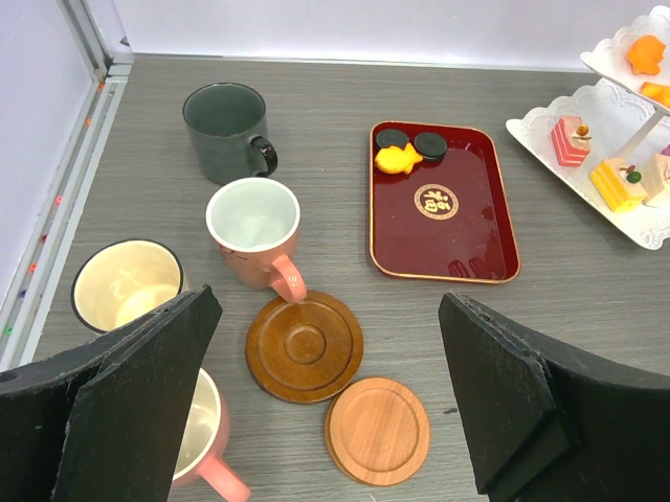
Query: With pixel rows counted downward from the top edge, which has the smaller row number, the dark green mug at (x=224, y=114) or the cream mug at (x=131, y=276)?
Result: the dark green mug
Query: In the camera image, is it false that the cream mug at (x=131, y=276) isn't on the pink mug at (x=252, y=217)'s right?
Result: no
Query: Which side of the pink mug at (x=252, y=217), left or right from the camera's view, is nearer to the cream mug at (x=131, y=276) for a hand to reach in?
Result: left
